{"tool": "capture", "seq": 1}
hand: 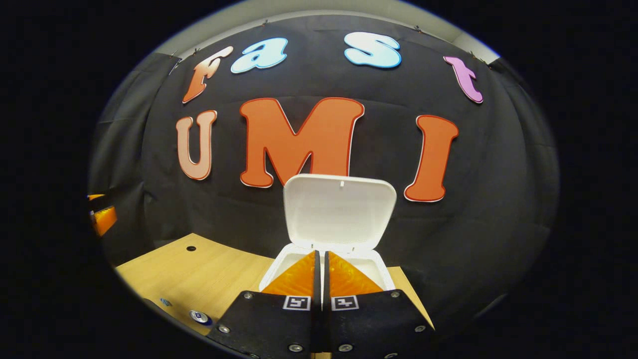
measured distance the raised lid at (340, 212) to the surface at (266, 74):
51.6 cm
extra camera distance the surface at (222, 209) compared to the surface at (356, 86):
18.2 cm
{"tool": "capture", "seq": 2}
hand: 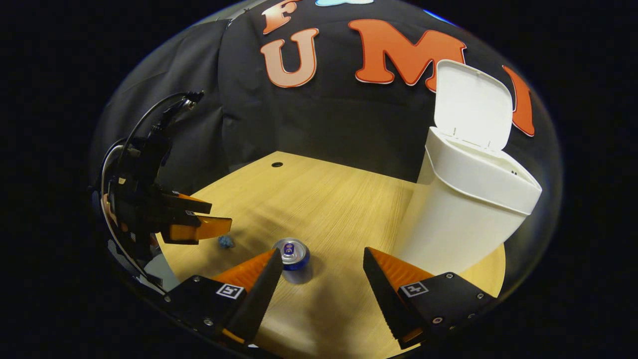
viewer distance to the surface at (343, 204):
46.8 cm
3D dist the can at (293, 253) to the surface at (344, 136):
50.7 cm
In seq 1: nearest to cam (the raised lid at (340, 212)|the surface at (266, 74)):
The raised lid at (340, 212)
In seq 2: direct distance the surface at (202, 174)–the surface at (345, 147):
85.3 cm
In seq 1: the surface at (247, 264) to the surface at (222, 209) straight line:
27.9 cm
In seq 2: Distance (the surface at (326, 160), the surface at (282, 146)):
27.4 cm
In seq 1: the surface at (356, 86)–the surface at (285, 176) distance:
35.9 cm
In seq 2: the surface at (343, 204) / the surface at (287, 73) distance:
61.7 cm
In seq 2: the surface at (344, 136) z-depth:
58.2 cm
